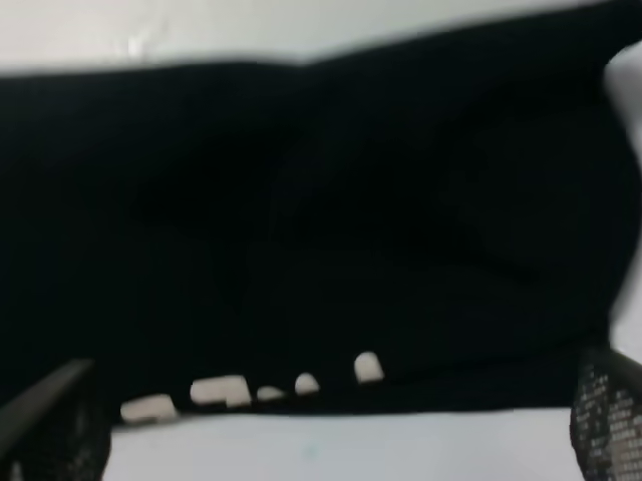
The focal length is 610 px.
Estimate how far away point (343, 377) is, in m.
0.352
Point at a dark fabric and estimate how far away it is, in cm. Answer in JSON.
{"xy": [419, 202], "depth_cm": 35.0}
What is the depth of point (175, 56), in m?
0.375
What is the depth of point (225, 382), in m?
0.351
